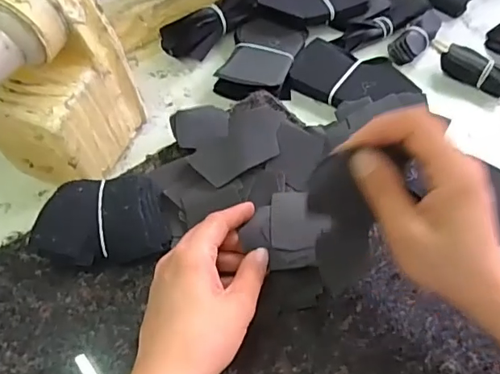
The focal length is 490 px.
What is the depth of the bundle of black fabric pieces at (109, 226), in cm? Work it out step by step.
Edges: (31, 230), (167, 215)
Physical size: about 11.6 cm
Size in the image = sqrt((167 - 31)^2 + (230 - 215)^2) = 137 px
Depth = focal length * physical size / size in the image = 490 * 11.6 / 137 = 41.5 cm
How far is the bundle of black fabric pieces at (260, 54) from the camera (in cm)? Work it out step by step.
Edges: (262, 18), (240, 99)
Physical size: about 9.6 cm
Size in the image = sqrt((262 - 240)^2 + (99 - 18)^2) = 84 px
Depth = focal length * physical size / size in the image = 490 * 9.6 / 84 = 56.0 cm
